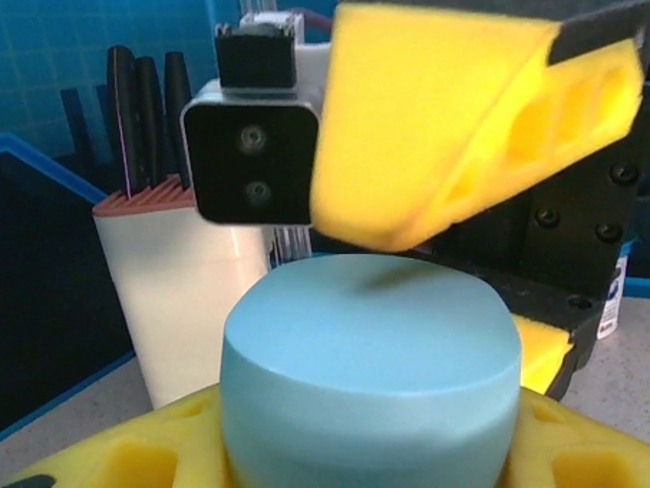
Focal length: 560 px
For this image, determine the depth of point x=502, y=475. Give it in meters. That's 0.065m.
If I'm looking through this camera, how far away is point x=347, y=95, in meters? Point x=347, y=95 sits about 0.078m away.
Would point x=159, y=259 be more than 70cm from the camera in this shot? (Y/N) N
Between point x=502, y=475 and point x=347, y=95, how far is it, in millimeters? About 53mm.
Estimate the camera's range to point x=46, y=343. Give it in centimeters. It's roughly 60.3cm from the lens.
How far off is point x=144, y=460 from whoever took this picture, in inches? About 2.7in.
